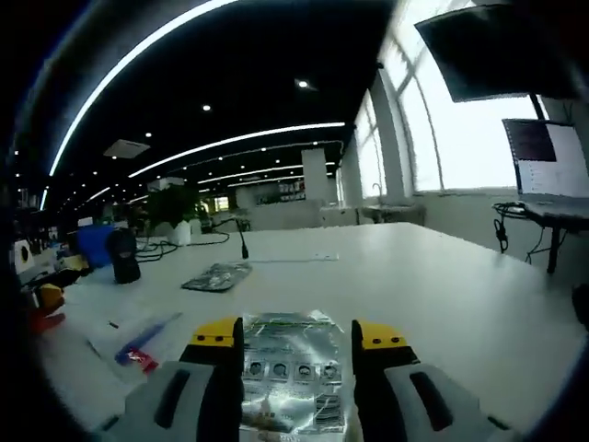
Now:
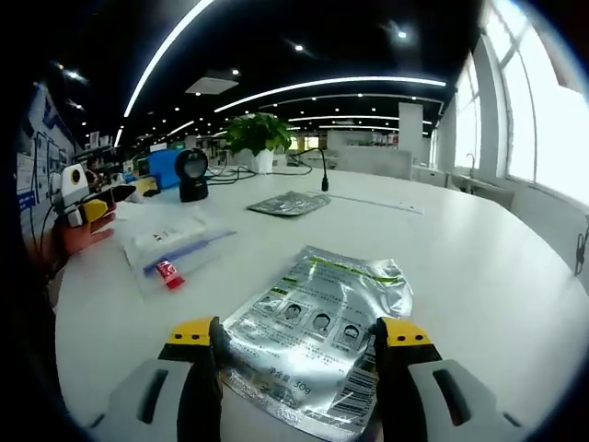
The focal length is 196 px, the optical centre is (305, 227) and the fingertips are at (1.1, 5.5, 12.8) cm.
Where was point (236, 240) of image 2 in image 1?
[185, 321]
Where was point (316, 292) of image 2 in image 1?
[266, 349]
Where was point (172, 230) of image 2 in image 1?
[124, 316]
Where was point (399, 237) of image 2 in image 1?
[323, 287]
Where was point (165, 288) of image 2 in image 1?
[144, 373]
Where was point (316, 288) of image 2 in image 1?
[265, 346]
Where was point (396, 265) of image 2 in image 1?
[323, 313]
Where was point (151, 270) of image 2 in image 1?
[124, 358]
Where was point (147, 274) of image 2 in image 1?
[122, 363]
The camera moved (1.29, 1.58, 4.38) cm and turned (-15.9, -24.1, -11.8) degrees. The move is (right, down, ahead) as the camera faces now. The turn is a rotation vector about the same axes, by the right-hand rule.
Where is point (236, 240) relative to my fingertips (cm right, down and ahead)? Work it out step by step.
Same point in image 1: (185, 321)
Lens distortion: too large to triangulate
Depth by eye ≈ 24.0 cm
Right of the camera ≈ -9.0 cm
Down from the camera ≈ 1.7 cm
Offset = (right, down, depth) - fingertips = (-9.0, 1.7, 24.0) - (1.1, 5.5, 12.8) = (-10.1, -3.8, 11.2) cm
Would closing now pinch that exact spot? no
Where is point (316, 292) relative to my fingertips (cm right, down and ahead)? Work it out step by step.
Same point in image 1: (266, 349)
Lens distortion: too large to triangulate
Depth by eye ≈ 13.6 cm
Right of the camera ≈ 0.8 cm
Down from the camera ≈ 4.7 cm
Offset = (right, down, depth) - fingertips = (0.8, 4.7, 13.6) - (1.1, 5.5, 12.8) = (-0.3, -0.8, 0.8) cm
Would closing now pinch that exact spot? maybe
